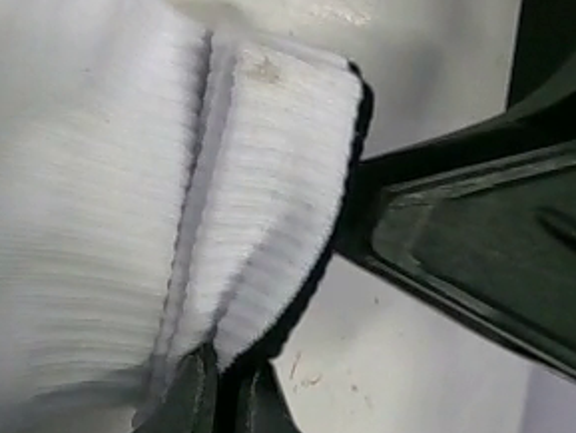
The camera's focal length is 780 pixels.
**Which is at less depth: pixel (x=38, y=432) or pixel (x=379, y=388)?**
pixel (x=38, y=432)

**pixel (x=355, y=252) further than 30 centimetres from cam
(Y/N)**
N

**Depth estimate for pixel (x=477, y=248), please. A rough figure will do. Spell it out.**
fifteen centimetres

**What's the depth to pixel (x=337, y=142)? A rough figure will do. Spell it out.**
fifteen centimetres

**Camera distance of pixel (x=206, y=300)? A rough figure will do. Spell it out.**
fourteen centimetres

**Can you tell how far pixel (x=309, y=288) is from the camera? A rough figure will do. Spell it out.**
fourteen centimetres

